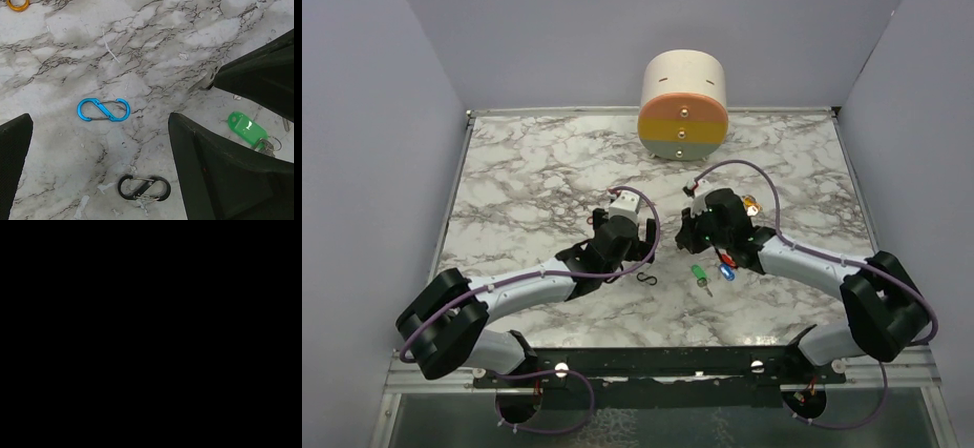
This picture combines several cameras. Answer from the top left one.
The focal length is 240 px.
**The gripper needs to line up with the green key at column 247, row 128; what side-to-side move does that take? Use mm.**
152 millimeters to the right to line up with the green key at column 247, row 128.

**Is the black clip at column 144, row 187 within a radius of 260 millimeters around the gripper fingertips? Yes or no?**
yes

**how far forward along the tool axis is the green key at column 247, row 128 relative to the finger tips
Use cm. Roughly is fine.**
Still 5 centimeters.

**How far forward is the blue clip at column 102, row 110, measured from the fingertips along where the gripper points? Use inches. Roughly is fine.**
About 2 inches, forward only.

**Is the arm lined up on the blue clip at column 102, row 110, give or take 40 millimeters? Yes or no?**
no

